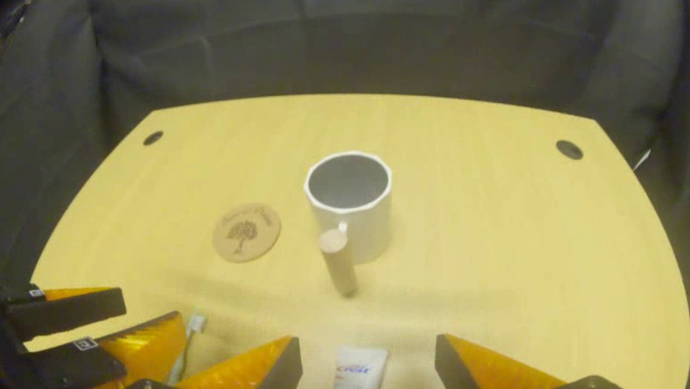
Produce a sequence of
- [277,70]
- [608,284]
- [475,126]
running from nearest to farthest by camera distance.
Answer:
[608,284]
[475,126]
[277,70]

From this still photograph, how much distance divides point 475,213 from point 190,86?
0.820 m

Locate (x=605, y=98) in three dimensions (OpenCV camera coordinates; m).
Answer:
(0.643, -0.293, 0.468)

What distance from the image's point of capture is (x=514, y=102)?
1.874ft

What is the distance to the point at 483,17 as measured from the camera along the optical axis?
17.40 inches

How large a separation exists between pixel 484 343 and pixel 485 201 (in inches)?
7.27

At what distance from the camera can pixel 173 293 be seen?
254mm

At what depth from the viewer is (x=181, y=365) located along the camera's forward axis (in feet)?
0.630

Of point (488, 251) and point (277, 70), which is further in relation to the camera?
point (277, 70)

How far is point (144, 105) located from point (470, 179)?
3.208ft

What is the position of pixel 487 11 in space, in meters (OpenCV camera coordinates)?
(0.276, -0.435, 0.427)

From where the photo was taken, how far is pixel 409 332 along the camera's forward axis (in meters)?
0.209

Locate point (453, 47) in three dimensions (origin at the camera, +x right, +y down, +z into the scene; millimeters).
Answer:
(221, -361, 516)

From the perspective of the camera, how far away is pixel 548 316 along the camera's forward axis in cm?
19.4

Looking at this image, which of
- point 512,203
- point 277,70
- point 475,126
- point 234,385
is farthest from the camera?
point 277,70

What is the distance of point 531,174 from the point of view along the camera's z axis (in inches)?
13.34

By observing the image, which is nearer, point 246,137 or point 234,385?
point 234,385

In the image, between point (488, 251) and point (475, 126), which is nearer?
point (488, 251)

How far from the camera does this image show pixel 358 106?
0.523m

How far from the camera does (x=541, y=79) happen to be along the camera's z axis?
50.6 centimetres

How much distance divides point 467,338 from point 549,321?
0.274 feet

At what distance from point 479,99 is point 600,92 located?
1.120ft

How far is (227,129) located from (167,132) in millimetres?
181
